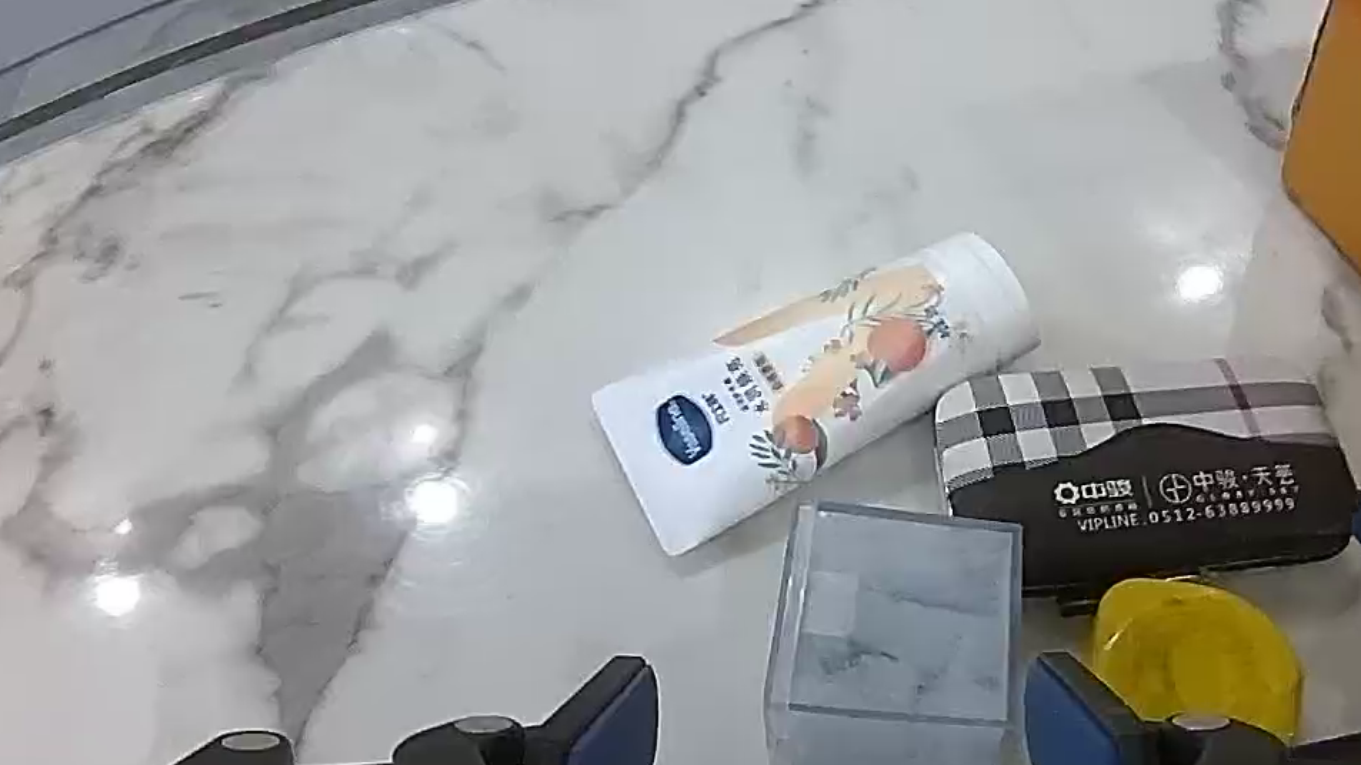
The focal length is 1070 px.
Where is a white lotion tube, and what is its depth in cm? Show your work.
Position in the image: (711, 434)
Edge pixels: (628, 477), (1018, 282)
Apparent span = √((1018 - 628)² + (477 - 282)²) = 436 px
Real span ≈ 11.5 cm
Distance = focal length × real span / apparent span = 1070 × 11.5 / 436 = 28.2 cm
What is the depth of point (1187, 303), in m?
0.319
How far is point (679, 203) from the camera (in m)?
0.348
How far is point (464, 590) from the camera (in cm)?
25.7
